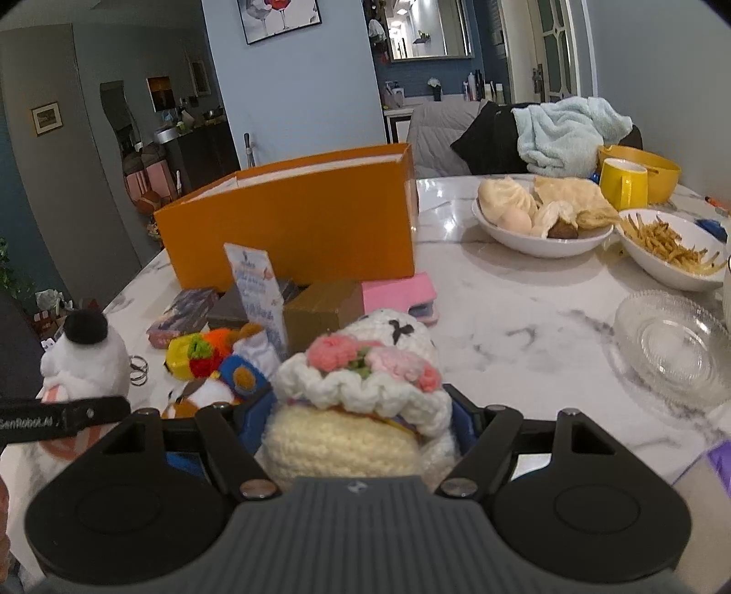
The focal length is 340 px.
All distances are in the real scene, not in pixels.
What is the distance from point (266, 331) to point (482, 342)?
17.6 cm

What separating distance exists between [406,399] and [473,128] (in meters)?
0.910

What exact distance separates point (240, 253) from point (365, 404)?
185mm

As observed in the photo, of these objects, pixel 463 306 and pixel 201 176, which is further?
pixel 201 176

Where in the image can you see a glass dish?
[676,347]

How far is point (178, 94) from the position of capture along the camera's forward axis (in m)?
2.232

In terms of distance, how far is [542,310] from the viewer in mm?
295

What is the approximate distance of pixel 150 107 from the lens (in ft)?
6.554

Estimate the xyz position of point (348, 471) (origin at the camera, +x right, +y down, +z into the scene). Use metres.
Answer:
(-0.002, 0.041, 0.086)

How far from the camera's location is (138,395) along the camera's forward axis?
0.280 m

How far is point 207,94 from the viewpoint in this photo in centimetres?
246.6

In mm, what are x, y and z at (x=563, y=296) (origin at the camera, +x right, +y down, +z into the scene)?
(211, -25, 305)

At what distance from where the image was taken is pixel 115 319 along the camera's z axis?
42.0cm

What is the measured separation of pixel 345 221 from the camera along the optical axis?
12.47 inches

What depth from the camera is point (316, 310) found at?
0.236 m

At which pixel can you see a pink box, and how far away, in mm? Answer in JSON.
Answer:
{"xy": [398, 293], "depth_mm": 325}

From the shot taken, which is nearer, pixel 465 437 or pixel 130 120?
pixel 465 437

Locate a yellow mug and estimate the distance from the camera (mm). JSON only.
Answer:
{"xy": [624, 183], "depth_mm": 347}

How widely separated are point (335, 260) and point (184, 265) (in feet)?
0.641

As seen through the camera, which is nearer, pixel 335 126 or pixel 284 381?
pixel 284 381
